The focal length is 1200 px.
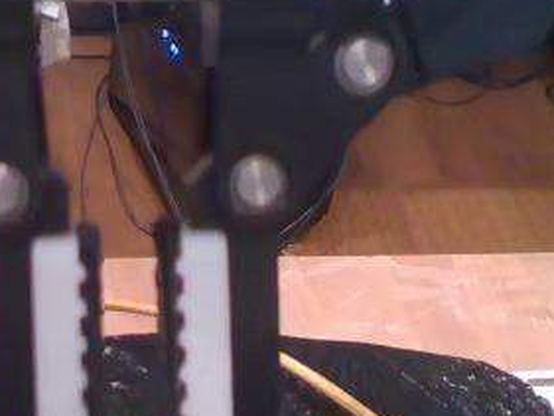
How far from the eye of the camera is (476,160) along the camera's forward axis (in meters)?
2.539

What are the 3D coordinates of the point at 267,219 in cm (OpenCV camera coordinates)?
(-0.1, 0.2, 15.5)

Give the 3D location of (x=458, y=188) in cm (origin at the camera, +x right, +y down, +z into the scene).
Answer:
(35.9, -3.7, 244.9)

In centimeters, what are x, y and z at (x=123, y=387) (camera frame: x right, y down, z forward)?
(-7.0, 8.2, 54.2)

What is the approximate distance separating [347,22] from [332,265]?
0.640 m

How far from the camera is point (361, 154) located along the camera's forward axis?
2486 millimetres

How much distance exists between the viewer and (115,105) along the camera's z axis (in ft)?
7.734

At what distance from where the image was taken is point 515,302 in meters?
0.790

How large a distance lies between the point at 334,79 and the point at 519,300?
2.165 feet

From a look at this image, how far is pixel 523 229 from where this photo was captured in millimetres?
2374

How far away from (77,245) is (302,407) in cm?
41.7

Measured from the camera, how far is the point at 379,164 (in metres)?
2.471

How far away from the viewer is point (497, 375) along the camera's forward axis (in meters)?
0.606

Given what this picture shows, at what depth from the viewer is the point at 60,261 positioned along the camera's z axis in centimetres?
15.2

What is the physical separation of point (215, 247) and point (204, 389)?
0.018 metres

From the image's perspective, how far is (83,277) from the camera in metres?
0.152

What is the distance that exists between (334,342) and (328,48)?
46.3cm

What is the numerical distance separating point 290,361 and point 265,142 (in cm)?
43.4
